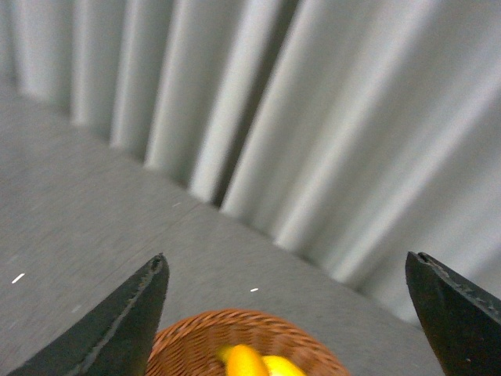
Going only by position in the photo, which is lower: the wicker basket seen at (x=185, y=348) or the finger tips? The wicker basket seen at (x=185, y=348).
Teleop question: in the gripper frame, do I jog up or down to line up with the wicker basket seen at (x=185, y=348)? Down.
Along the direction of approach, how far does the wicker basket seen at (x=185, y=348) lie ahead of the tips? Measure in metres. 0.112 m.
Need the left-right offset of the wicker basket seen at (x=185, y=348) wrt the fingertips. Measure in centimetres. Left by 7.4 cm.
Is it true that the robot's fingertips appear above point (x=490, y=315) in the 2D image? Yes.
